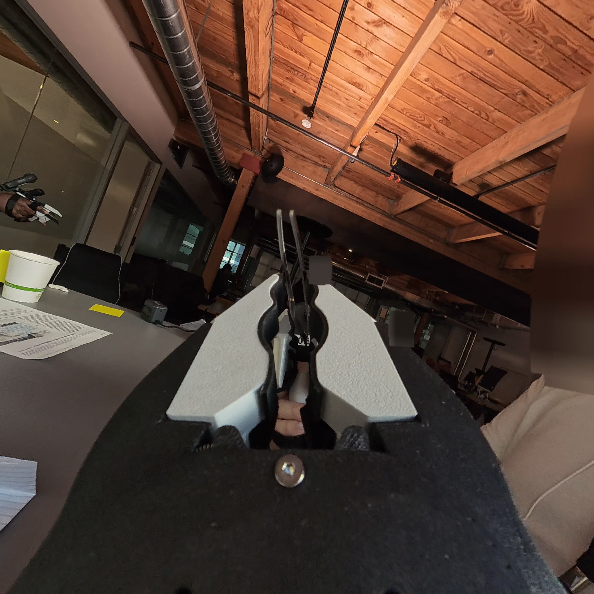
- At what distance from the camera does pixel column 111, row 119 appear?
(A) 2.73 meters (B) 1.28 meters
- A
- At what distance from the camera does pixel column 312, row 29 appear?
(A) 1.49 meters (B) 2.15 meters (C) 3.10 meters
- B
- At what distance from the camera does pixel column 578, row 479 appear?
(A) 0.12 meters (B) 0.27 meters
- B
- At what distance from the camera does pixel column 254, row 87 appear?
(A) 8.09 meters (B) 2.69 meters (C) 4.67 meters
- B
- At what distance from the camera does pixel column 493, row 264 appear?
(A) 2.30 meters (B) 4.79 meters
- B
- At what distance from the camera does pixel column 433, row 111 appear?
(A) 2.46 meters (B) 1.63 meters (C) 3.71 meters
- A
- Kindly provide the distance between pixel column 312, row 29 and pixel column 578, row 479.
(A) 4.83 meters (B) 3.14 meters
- B
